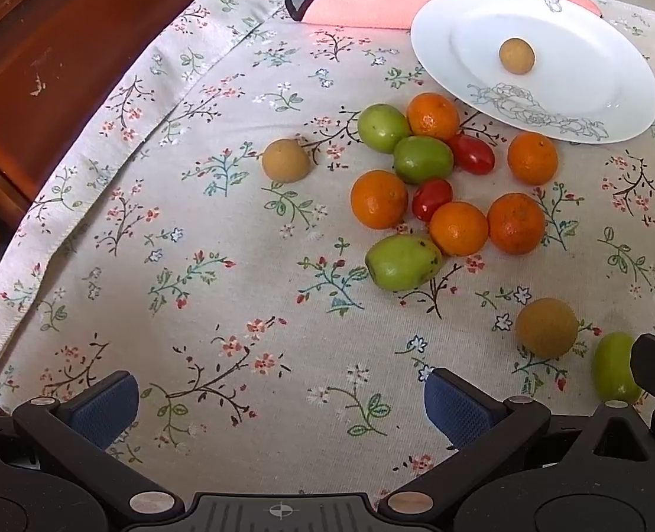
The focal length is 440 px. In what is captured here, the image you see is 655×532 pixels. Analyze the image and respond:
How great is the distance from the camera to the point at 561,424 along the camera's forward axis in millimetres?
85

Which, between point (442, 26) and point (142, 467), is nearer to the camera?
point (142, 467)

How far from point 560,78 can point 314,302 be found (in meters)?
0.253

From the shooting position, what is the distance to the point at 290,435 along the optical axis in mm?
197

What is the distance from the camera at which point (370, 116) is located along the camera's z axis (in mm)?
257

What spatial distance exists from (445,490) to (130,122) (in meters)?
0.333

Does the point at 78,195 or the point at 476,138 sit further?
the point at 78,195

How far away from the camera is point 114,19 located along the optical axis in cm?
30.2

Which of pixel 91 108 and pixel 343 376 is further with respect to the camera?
pixel 91 108

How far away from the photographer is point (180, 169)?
11.69 inches

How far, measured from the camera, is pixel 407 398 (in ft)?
0.653

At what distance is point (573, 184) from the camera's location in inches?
9.44

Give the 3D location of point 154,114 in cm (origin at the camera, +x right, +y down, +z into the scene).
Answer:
(-13.6, -12.2, 31.9)

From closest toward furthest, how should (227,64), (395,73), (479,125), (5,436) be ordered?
(5,436), (479,125), (395,73), (227,64)

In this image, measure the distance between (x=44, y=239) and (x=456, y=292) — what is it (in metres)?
0.266

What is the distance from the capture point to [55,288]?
26.4 centimetres

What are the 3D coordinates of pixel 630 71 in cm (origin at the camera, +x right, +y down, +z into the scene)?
(25.3, -15.6, 27.3)

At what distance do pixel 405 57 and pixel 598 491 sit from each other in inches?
13.18

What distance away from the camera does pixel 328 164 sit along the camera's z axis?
0.907 feet

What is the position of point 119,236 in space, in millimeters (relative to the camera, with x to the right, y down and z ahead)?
(-141, -21, 276)

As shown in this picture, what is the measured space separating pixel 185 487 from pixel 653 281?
0.908ft

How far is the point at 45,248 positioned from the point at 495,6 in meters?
0.418

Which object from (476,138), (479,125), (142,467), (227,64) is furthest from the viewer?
(227,64)
